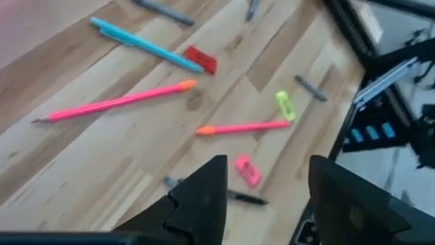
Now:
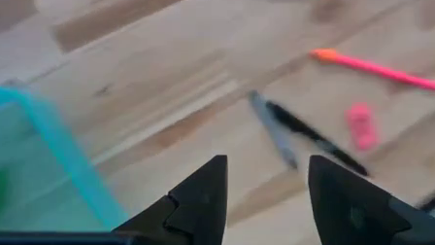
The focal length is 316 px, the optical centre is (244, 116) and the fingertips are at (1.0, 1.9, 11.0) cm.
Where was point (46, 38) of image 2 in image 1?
out of view
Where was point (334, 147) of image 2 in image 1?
[236, 193]
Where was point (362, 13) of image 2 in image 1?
[217, 93]
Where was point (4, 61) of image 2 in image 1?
out of view
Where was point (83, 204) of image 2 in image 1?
out of view
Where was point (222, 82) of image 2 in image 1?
[140, 178]
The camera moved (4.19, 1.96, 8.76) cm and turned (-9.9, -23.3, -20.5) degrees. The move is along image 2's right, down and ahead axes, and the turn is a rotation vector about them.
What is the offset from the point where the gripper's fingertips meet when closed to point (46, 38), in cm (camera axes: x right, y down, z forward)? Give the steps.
Same point in image 1: out of view, so can't triangulate
Depth by eye ≈ 23.6 cm
Right of the camera ≈ -15.0 cm
Down from the camera ≈ -5.9 cm
Offset = (right, down, depth) − fingertips = (-15.0, -5.9, 23.6) − (1.0, 1.9, 11.0) = (-16.0, -7.8, 12.6) cm
If I closed now, would that point be between the fingertips? no
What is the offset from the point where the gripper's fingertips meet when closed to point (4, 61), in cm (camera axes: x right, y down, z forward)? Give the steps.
Same point in image 1: out of view, so can't triangulate
Depth by eye ≈ 23.0 cm
Right of the camera ≈ -17.8 cm
Down from the camera ≈ -4.0 cm
Offset = (right, down, depth) − fingertips = (-17.8, -4.0, 23.0) − (1.0, 1.9, 11.0) = (-18.8, -5.9, 12.0) cm
If I closed now, would that point be between the fingertips? no
